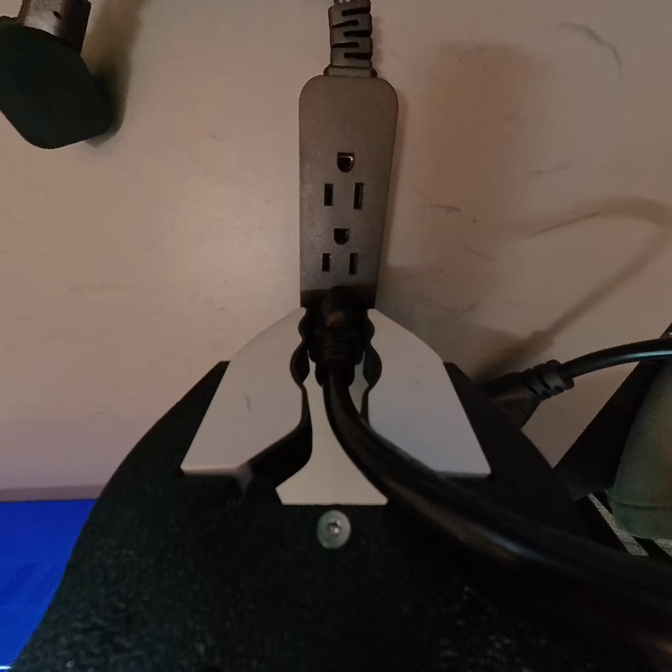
Comparing the black moulded plug at [336, 327] with the spot at pixel [425, 314], the object at greater depth is the spot at pixel [425, 314].
Seen from the camera, the spot at pixel [55, 79] lies at a depth of 4.1 inches.
From the lens, the spot at pixel [97, 102] is about 4.6 inches away.
